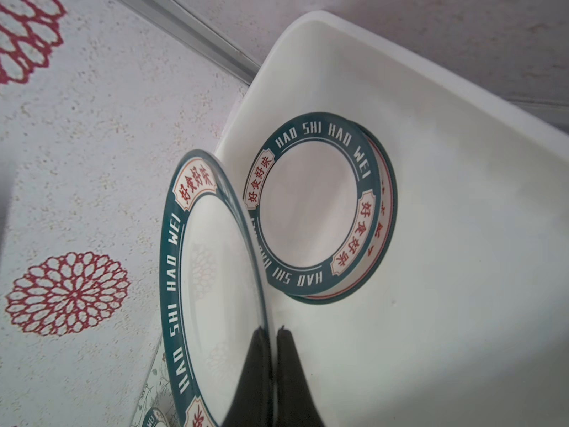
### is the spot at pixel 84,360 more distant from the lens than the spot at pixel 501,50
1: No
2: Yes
2: Yes

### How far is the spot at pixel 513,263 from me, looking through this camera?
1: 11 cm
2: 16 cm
2: 16 cm

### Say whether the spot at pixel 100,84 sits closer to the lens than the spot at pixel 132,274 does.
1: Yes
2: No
1: Yes

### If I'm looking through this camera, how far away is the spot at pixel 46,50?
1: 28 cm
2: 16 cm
1: 28 cm

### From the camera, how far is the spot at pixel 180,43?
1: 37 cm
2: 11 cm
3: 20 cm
1: 37 cm

